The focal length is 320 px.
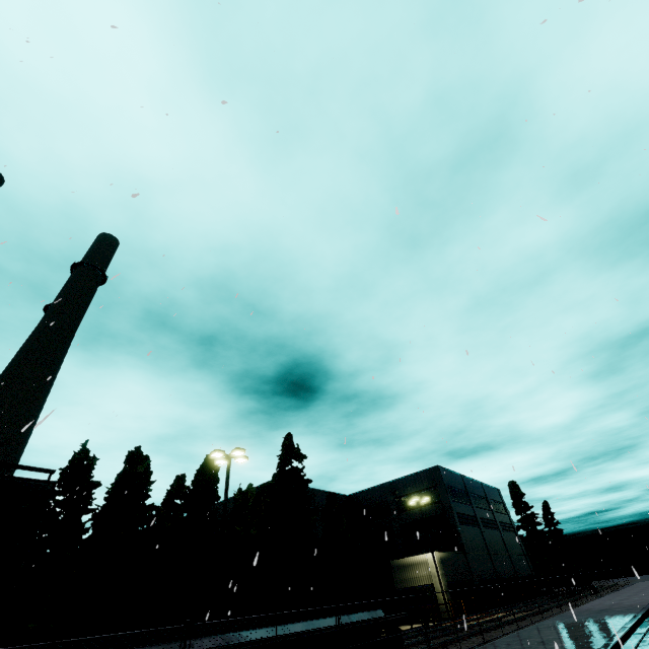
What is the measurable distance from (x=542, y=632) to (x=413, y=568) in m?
20.9

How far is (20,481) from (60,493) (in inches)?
1415

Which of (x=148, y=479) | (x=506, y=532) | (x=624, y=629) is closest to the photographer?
(x=624, y=629)

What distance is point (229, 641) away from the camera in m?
8.98

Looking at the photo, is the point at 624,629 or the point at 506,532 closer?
the point at 624,629

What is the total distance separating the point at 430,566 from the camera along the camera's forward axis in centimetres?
3303

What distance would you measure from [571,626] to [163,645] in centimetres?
2044

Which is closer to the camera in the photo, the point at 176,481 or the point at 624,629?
the point at 624,629

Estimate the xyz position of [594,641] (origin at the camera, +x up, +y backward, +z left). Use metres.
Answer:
(-12.08, -12.38, -10.31)

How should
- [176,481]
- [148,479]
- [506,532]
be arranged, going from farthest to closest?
1. [506,532]
2. [176,481]
3. [148,479]

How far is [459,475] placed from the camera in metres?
49.5

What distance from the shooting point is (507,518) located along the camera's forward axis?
55.6 m

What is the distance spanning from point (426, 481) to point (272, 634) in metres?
40.4

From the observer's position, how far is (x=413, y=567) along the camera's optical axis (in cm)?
3422

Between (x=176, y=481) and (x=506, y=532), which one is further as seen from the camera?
(x=506, y=532)

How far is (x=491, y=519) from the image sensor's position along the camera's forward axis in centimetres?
4991

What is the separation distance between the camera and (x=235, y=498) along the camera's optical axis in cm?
3691

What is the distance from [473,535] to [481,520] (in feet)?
18.1

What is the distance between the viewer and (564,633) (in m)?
15.0

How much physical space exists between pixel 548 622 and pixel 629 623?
591cm

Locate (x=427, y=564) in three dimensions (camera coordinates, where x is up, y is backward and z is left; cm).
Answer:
(-2474, -3347, -1062)

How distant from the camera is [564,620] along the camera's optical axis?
19484 millimetres

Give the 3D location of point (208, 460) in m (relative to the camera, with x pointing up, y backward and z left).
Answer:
(-14.55, -34.62, 12.39)
